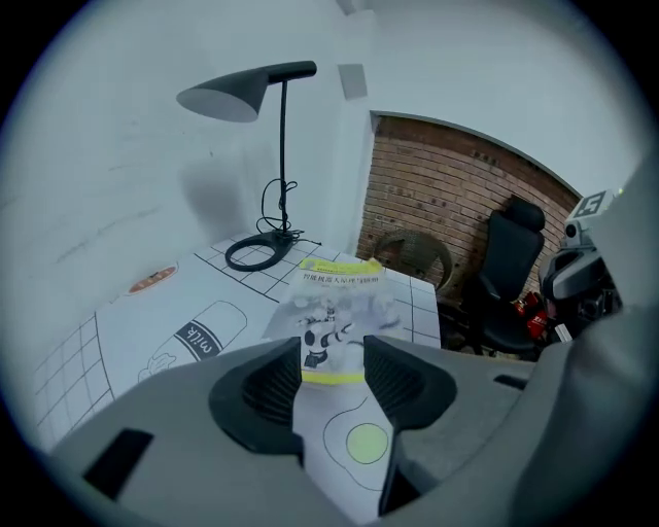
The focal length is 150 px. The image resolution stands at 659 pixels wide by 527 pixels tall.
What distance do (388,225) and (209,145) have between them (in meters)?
1.211

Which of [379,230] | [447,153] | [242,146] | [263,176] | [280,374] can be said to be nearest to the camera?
[280,374]

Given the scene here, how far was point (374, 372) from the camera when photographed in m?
0.080

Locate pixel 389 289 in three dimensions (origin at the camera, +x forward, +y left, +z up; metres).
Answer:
(0.335, -0.133, -0.064)

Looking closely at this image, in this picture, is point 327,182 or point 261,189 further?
point 327,182

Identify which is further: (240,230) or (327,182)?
(327,182)

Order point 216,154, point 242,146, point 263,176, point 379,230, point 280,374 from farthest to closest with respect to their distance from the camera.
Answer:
point 379,230 → point 263,176 → point 242,146 → point 216,154 → point 280,374

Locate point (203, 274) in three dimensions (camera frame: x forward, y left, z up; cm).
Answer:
(29.5, 28.8, -2.9)

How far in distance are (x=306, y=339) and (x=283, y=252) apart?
25.0 cm

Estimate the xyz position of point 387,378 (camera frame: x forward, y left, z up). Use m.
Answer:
(0.066, -0.029, -0.060)

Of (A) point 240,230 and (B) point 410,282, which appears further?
(A) point 240,230

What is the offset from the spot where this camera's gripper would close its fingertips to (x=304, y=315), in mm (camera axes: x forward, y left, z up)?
(129, 50, -33)

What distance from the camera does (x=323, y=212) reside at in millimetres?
1024

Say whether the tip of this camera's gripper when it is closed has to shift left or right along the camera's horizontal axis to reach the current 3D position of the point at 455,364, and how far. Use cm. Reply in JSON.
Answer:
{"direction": "right", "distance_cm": 3.7}

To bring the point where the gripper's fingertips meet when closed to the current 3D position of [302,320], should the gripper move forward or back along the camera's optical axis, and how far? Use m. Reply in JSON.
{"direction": "forward", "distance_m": 0.120}

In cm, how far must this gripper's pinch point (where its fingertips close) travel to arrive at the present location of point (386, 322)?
17.7

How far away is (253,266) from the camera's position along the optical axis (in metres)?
0.332

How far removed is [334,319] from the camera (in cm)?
24.1

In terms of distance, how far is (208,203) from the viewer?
361 mm

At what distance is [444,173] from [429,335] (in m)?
1.148

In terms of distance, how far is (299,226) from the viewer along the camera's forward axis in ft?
2.697

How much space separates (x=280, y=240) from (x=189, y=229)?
10.20 inches

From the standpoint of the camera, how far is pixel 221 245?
0.406 meters

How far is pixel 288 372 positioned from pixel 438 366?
0.248ft

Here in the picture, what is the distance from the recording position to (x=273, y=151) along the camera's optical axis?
1.632 feet

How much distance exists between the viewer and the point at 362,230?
1.326 metres

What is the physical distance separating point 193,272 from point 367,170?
46.98 inches
